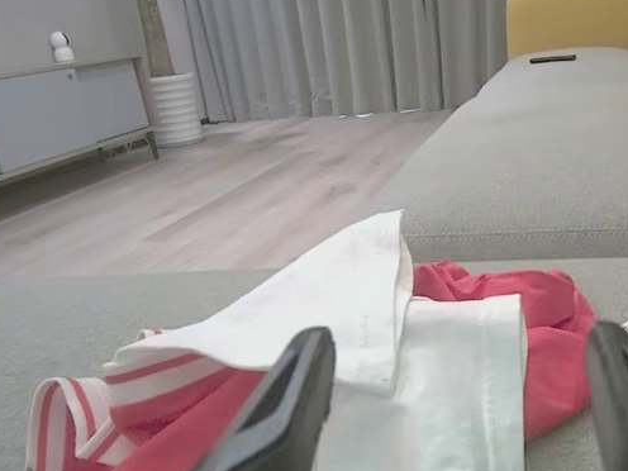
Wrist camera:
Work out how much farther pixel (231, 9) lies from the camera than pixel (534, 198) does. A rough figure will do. approximately 3.5 metres
